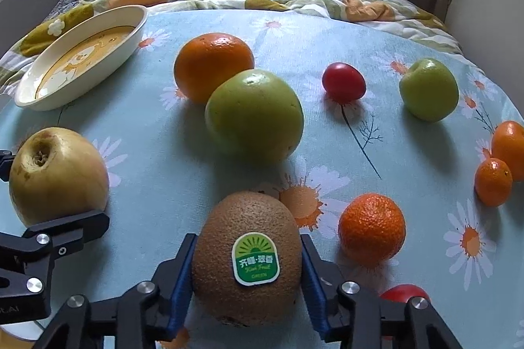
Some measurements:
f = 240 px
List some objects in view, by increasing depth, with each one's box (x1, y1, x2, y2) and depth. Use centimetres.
- red cherry tomato: [380, 284, 430, 303], 8.8 cm
- orange fruit: [338, 193, 406, 268], 9.9 cm
- green apple: [205, 69, 304, 163], 11.7 cm
- green apple: [399, 58, 459, 122], 13.4 cm
- orange fruit: [174, 33, 254, 104], 14.1 cm
- red cherry tomato: [322, 62, 366, 104], 16.0 cm
- cream oval plate: [15, 6, 148, 111], 24.5 cm

